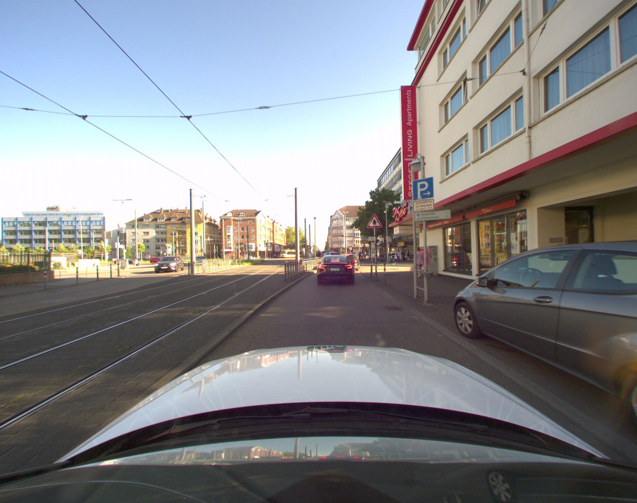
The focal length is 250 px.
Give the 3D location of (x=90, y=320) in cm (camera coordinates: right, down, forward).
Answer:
(-516, 155, 566)

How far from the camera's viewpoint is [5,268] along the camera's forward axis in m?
13.9

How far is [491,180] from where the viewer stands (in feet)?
23.1

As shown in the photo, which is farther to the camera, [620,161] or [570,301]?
[620,161]

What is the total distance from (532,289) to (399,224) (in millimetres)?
14761

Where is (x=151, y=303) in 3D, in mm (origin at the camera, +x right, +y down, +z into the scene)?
(-5142, 1586, 7685)

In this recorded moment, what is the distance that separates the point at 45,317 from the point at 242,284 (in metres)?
6.43

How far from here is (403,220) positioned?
15.1 metres

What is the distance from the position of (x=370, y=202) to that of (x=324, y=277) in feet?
92.0

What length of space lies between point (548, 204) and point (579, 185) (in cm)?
94

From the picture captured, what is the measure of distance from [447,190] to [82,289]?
19.3 metres

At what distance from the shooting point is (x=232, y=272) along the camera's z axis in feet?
65.6

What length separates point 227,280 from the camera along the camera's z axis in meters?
14.1

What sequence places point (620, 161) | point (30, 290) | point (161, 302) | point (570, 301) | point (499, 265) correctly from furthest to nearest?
1. point (30, 290)
2. point (161, 302)
3. point (620, 161)
4. point (499, 265)
5. point (570, 301)

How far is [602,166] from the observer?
5612 mm

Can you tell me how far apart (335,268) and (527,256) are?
8.47 meters

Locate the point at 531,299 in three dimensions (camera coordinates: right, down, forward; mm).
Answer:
(2511, 566, 2852)

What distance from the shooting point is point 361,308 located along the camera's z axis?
6.81 metres

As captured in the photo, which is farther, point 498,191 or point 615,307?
point 498,191

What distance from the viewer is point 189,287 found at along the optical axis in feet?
38.4

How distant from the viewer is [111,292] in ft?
36.1

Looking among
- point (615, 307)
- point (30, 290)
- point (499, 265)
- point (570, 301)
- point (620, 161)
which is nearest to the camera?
point (615, 307)
